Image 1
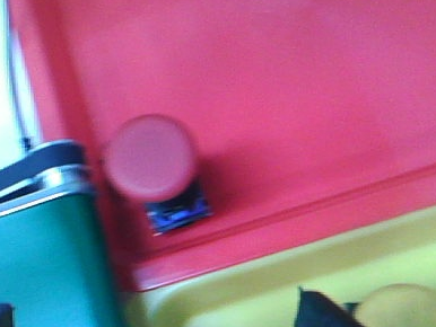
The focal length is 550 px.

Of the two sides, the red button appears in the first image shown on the left.
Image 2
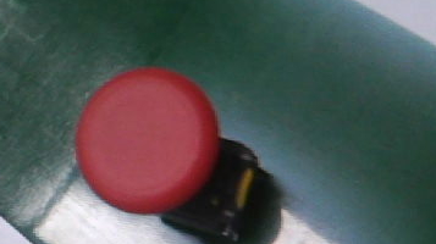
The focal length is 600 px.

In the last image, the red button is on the left.
